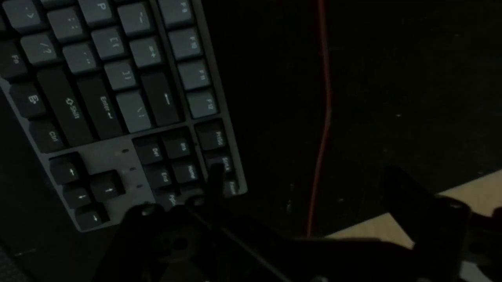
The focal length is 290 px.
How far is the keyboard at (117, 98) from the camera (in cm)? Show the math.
Real size ≈ 12.5 cm
Edge pixels: (19, 122), (218, 74)
Apparent size = √((218 - 19)² + (122 - 74)²) = 205 px
Distance = focal length · real size / apparent size = 290 · 12.5 / 205 = 17.7 cm
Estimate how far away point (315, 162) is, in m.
0.25
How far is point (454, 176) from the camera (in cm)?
29.4
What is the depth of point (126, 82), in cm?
16.6
